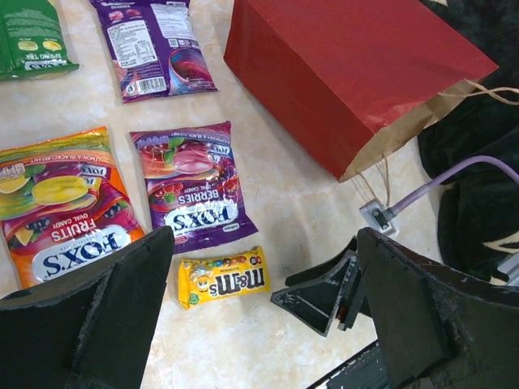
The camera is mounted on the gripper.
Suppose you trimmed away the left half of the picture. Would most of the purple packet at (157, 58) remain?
no
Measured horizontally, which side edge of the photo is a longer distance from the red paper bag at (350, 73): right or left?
left
